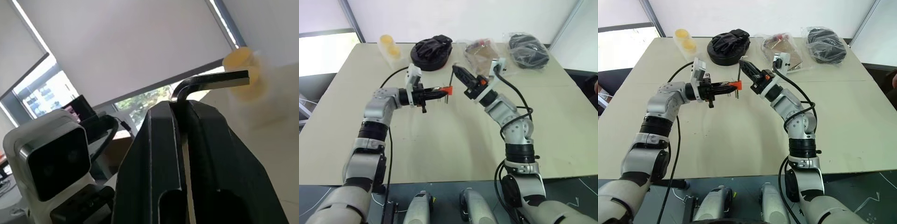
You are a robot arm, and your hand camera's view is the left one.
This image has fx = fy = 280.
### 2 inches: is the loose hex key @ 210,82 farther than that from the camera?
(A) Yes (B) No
A

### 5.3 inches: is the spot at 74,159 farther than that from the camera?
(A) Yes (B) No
A

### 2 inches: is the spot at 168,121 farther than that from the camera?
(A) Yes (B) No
A

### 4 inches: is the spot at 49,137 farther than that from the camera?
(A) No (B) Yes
B

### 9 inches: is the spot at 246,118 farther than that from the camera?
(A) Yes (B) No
A

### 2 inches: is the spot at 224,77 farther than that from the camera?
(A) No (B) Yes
B

